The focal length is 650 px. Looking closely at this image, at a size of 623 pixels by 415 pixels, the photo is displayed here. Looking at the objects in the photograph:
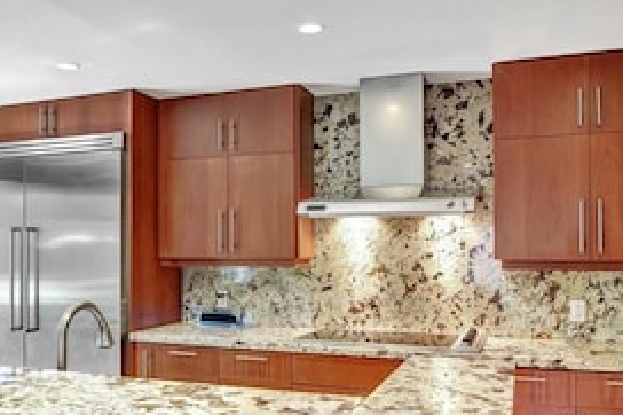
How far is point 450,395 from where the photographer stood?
1.50 metres

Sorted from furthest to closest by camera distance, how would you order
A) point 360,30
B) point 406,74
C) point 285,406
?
point 406,74
point 360,30
point 285,406

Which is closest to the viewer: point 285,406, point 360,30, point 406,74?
point 285,406

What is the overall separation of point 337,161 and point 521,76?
116 centimetres

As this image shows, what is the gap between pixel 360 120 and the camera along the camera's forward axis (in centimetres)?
381

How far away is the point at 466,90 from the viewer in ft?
12.7

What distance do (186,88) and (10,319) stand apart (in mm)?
1851

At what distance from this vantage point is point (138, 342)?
3653mm

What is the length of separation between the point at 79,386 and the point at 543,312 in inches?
109

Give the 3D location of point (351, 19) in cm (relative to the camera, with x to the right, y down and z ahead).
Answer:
(16, -78, 284)

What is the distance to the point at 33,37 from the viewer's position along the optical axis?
2.96 m

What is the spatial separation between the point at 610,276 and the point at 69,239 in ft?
10.2

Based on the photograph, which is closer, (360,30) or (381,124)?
(360,30)

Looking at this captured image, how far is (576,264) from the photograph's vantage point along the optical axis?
3.36 meters

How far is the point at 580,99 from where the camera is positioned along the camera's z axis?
3391 mm

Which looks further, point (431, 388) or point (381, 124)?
point (381, 124)

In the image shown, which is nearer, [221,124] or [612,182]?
[612,182]

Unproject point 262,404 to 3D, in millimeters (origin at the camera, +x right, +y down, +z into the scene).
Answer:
(-115, 452, 1436)

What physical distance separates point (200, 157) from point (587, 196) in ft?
7.20

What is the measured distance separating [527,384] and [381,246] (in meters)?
1.25

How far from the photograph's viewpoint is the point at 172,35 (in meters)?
2.97

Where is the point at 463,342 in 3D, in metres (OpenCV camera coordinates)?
(0.76, 0.70, 3.31)

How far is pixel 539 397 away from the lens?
2994 mm
